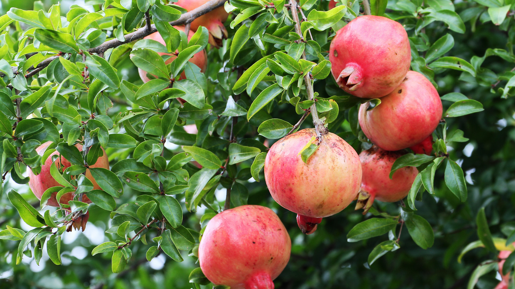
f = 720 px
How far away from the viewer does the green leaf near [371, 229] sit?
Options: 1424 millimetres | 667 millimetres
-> 667 millimetres
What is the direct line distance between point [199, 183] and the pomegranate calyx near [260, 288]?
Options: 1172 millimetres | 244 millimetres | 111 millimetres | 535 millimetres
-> 111 millimetres
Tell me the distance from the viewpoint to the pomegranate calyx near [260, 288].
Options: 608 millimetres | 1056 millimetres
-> 608 millimetres
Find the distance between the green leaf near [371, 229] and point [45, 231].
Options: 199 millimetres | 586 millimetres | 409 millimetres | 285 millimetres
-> 285 millimetres
